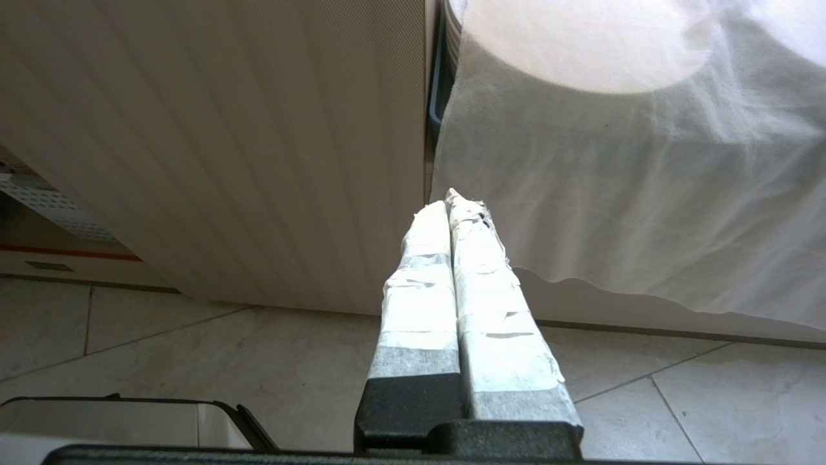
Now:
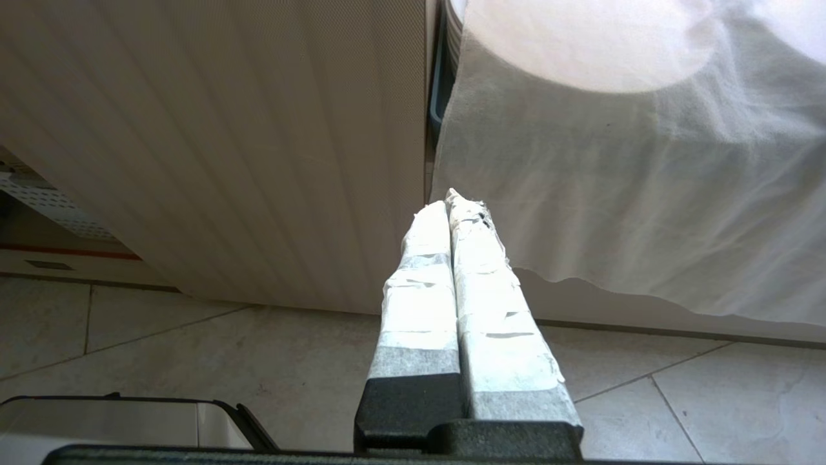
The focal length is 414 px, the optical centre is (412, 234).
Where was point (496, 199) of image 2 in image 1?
[496, 200]
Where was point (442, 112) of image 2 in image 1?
[441, 113]
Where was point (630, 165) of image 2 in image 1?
[628, 166]
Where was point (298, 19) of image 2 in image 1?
[298, 20]
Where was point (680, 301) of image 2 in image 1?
[679, 301]
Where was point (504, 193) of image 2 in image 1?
[504, 193]
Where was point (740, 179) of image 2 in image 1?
[738, 180]
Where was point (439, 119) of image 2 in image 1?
[438, 119]
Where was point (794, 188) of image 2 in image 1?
[792, 189]
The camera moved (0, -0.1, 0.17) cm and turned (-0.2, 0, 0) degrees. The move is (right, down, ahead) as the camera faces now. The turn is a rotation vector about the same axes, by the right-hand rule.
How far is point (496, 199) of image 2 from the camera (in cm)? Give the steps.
Match in image 1: (496, 200)
Lens distortion: small
Without the rotation = (496, 200) rotated by (0.2, 0, 0) degrees = (496, 199)
Disparity in x = 496 - 496 = 0 px, too small to triangulate
Depth by eye ~ 38.4 cm
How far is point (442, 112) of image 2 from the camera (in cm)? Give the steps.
Match in image 1: (441, 113)
Lens distortion: small
Without the rotation = (441, 113) rotated by (0.2, 0, 0) degrees = (441, 111)
Disparity in x = 441 - 442 = -1 px, too small to triangulate
Depth by eye ~ 34.3 cm
